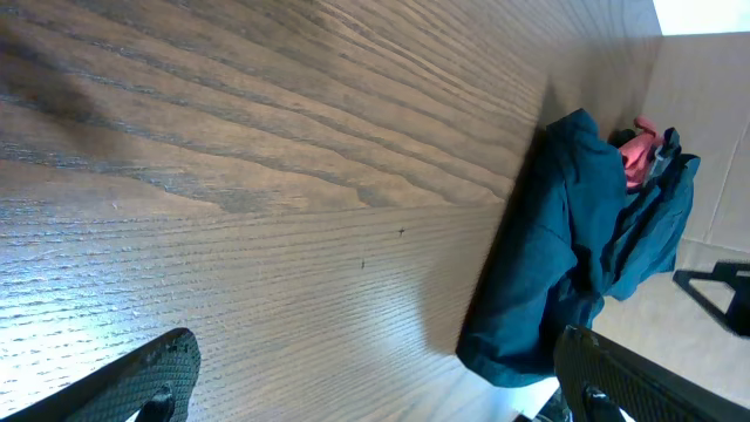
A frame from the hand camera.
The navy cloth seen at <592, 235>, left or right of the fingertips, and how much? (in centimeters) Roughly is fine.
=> 22 cm right
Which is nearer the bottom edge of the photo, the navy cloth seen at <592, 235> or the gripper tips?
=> The gripper tips
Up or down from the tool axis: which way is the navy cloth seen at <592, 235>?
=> Down
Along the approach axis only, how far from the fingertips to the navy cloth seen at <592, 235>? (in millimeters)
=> About 263 mm
